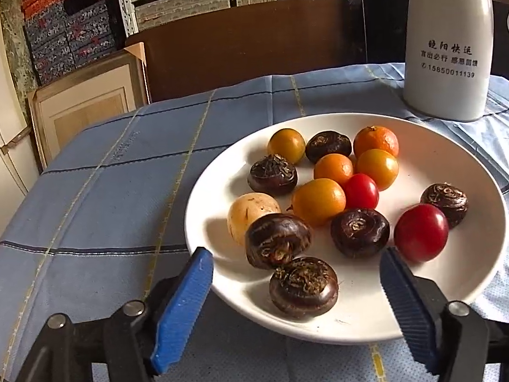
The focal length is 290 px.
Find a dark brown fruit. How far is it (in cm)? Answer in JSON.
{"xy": [303, 288], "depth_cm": 15.2}
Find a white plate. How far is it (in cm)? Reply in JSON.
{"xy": [469, 260], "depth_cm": 16.9}
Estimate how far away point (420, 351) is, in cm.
6.7
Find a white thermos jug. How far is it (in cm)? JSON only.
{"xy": [451, 14], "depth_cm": 28.9}
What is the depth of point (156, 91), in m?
1.021
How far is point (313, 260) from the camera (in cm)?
17.0
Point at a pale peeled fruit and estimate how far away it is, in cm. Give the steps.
Pixel: (251, 205)
Edge pixels: (229, 232), (269, 195)
Apparent size = sqrt((269 - 229)^2 + (232 - 195)^2) = 54 px
Real size ≈ 4.0 cm
Depth = focal length * real size / apparent size = 290 * 4.0 / 54 = 21.5 cm
